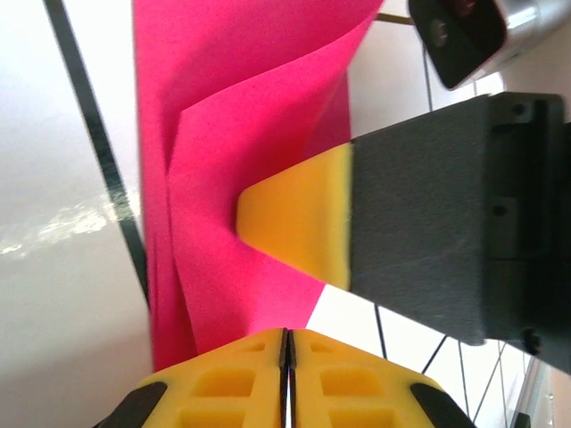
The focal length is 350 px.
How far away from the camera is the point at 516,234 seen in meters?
0.080

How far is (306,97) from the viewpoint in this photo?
0.128m

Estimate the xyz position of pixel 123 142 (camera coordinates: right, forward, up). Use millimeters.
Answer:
(-39, 85, 18)

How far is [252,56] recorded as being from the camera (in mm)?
113

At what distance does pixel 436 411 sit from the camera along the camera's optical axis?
0.186ft

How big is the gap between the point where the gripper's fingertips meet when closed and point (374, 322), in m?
0.089

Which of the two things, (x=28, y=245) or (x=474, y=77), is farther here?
(x=474, y=77)

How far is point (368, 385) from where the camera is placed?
0.071 m

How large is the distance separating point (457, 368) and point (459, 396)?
2.2cm

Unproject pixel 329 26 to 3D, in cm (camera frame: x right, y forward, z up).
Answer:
(1.8, 13.8, 7.5)

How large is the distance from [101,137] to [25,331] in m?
0.044

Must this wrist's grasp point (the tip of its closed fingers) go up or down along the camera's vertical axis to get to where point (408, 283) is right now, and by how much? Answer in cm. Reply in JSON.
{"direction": "up", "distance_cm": 1.9}

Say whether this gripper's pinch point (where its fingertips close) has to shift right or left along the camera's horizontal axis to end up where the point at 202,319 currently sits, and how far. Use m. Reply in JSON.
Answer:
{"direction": "left", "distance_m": 0.025}

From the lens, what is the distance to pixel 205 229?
10.1cm

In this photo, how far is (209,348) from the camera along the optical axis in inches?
4.03

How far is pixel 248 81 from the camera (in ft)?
0.363

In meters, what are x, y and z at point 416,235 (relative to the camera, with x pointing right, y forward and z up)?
(0.030, 0.079, -0.004)

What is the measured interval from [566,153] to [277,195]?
2.76 inches

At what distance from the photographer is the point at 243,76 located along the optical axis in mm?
111

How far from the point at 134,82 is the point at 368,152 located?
6.0 cm

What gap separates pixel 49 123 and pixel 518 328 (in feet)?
0.383

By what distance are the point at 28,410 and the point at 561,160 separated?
129 millimetres

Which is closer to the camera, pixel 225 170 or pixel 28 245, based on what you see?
pixel 28 245

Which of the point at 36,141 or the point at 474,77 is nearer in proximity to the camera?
the point at 36,141

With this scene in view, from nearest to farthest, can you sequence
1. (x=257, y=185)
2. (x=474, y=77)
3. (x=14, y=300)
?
1. (x=14, y=300)
2. (x=257, y=185)
3. (x=474, y=77)

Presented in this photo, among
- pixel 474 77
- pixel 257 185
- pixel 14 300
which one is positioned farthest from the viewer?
pixel 474 77

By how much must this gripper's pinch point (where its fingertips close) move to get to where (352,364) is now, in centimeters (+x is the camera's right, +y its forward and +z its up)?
(1.3, -2.2, 0.4)
